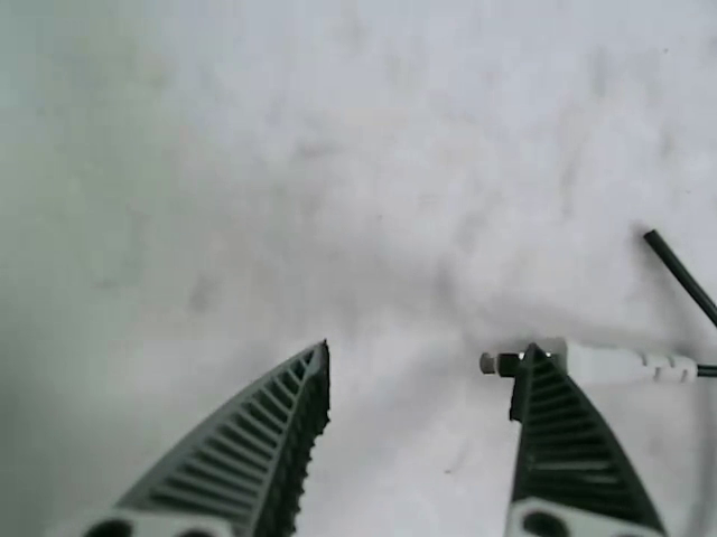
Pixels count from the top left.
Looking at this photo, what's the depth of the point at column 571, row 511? 7.5 centimetres.
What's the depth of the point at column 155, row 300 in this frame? 14.5 centimetres.
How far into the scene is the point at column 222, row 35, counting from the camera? 13.4 centimetres.
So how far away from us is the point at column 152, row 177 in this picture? 14.0 centimetres.
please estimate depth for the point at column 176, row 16 13.4 centimetres.
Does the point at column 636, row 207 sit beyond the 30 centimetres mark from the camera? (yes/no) No.
